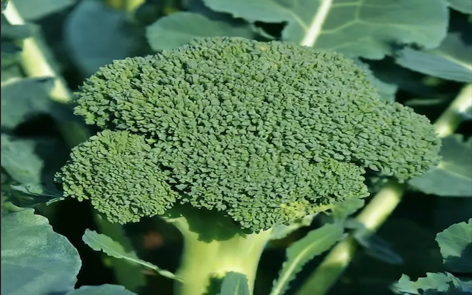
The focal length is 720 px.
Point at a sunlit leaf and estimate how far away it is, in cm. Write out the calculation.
Position in the image: (118, 251)
Endpoints: (83, 235), (177, 279)
Size in pixels = sqrt((177 - 83)^2 + (279 - 235)^2) = 104 px
Actual size: about 4.5 cm
Distance = focal length * actual size / size in pixels = 720 * 4.5 / 104 = 31.2 cm
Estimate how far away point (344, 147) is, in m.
0.30
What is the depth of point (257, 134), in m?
0.30
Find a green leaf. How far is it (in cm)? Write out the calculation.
Position in the image: (192, 29)
Endpoints: (146, 33), (249, 26)
Size in pixels = sqrt((249 - 146)^2 + (33 - 26)^2) = 103 px
Actual size: about 5.7 cm
Distance = focal length * actual size / size in pixels = 720 * 5.7 / 103 = 39.8 cm
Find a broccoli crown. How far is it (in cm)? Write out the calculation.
Position in the image: (239, 131)
Endpoints: (74, 152), (433, 128)
Size in pixels = sqrt((433 - 74)^2 + (152 - 128)^2) = 360 px
Actual size: about 15.2 cm
Distance = focal length * actual size / size in pixels = 720 * 15.2 / 360 = 30.4 cm
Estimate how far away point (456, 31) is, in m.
0.41
